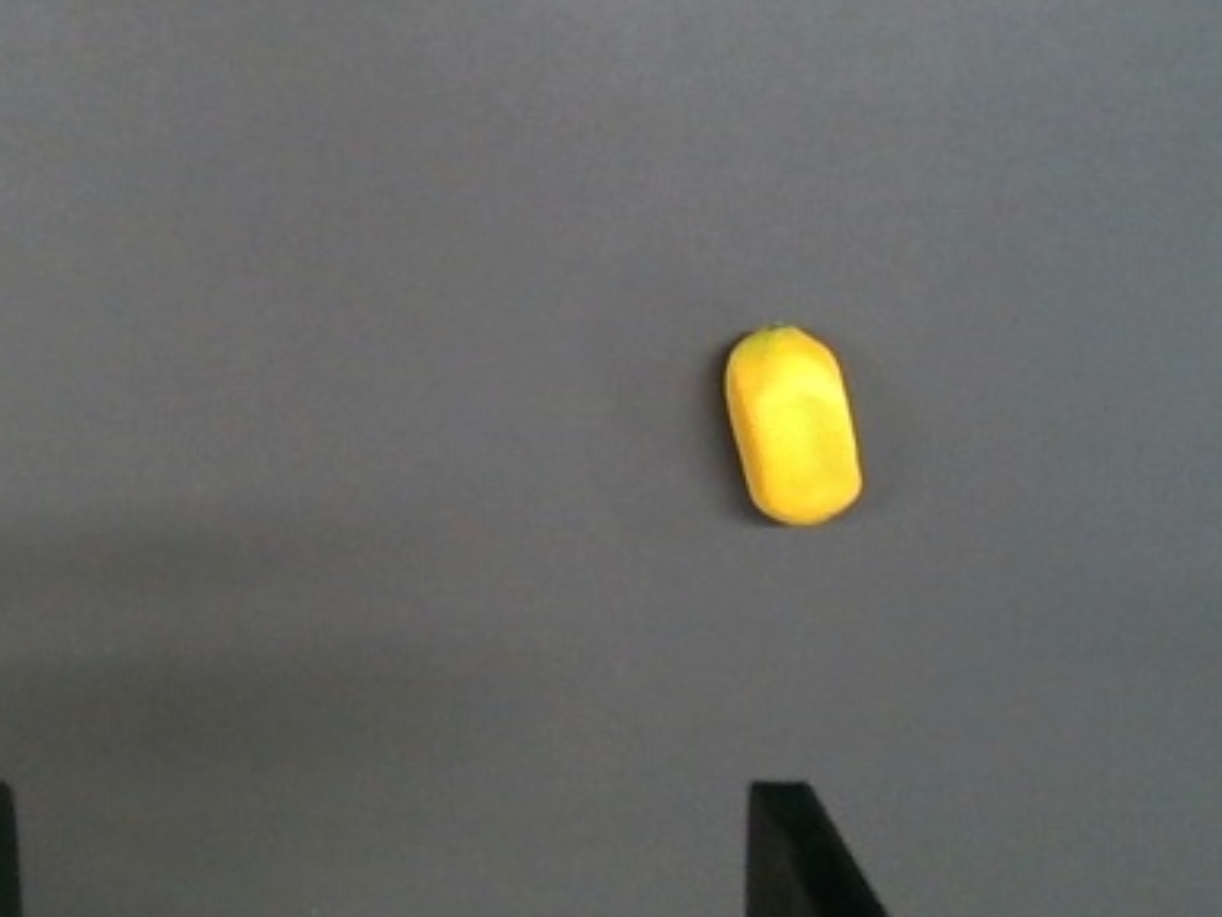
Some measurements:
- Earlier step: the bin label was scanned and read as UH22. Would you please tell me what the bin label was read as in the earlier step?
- The bin label was read as UH22.
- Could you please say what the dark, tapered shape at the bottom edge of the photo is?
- A gripper finger
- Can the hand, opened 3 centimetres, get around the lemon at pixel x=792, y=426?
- no
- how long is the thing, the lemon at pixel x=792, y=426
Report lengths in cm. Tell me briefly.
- Approximately 8.3 centimetres.
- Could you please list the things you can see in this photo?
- A small yellow oblong object lies on a plain grey surface, with dark gripper fingers at the bottom edge.
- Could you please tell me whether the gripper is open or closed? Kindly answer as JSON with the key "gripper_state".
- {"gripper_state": "open"}
